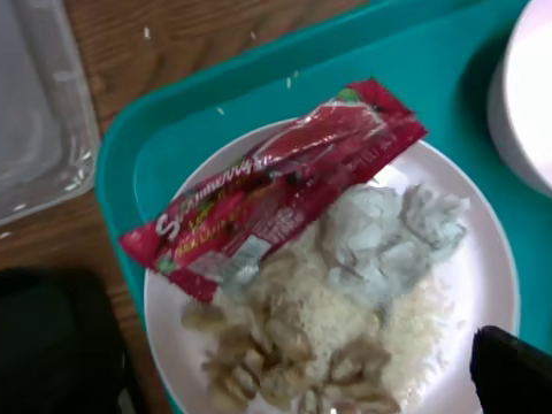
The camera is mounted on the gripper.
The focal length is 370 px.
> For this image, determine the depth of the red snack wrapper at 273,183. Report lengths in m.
~0.163 m
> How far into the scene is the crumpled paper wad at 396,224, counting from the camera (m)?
~0.167 m
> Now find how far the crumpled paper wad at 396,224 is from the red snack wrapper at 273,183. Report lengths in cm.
~5.9 cm
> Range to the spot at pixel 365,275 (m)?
~0.163 m
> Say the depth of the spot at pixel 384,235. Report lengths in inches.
~6.5 in
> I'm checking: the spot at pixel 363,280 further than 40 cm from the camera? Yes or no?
No
